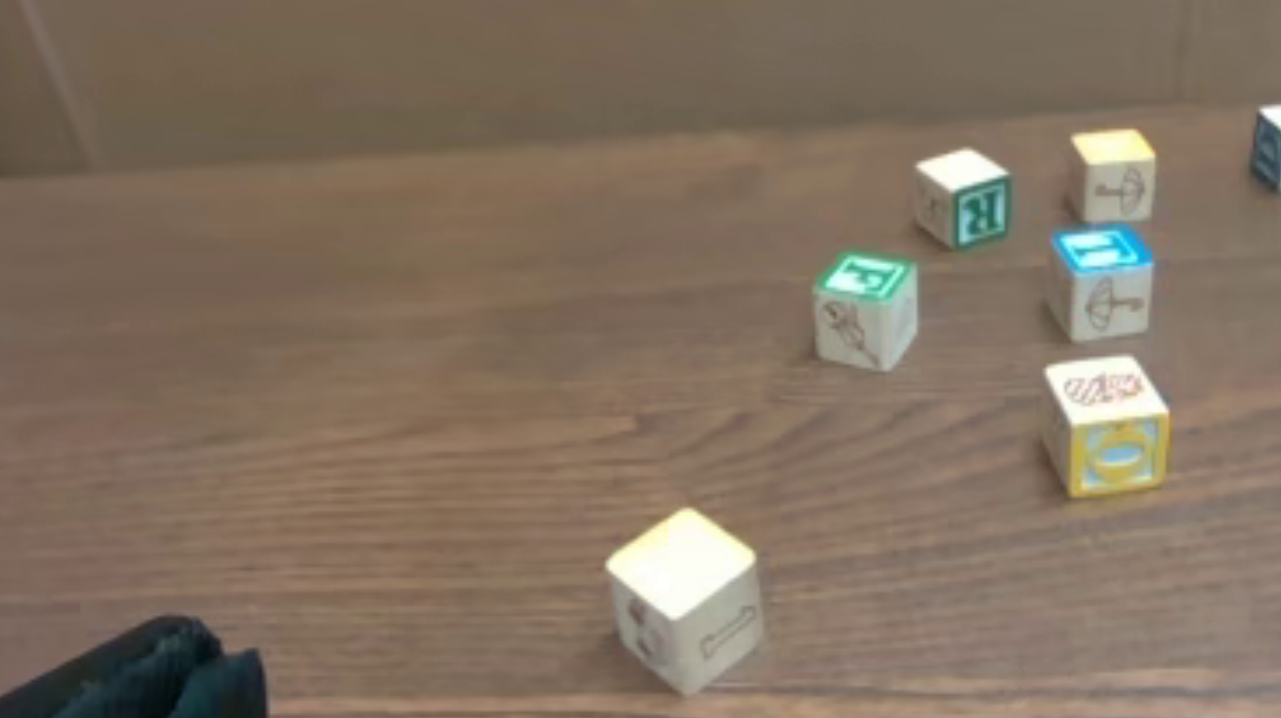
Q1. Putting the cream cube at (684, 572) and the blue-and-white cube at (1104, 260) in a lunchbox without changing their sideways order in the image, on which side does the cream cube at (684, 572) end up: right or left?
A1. left

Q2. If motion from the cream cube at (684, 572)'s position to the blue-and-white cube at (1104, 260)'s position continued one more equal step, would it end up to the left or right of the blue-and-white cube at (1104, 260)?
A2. right

